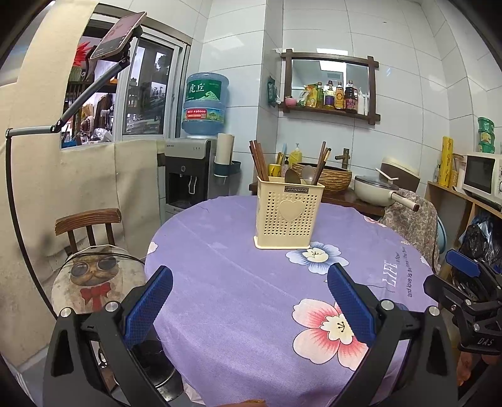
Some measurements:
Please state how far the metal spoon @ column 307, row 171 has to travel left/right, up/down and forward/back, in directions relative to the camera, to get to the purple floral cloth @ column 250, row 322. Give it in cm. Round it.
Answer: 14cm left, 25cm down, 21cm back.
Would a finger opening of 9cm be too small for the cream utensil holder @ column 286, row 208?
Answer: Yep.
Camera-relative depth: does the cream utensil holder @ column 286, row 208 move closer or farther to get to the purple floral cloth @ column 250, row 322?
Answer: Closer.
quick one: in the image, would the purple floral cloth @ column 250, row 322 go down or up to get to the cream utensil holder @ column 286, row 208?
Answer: Up.
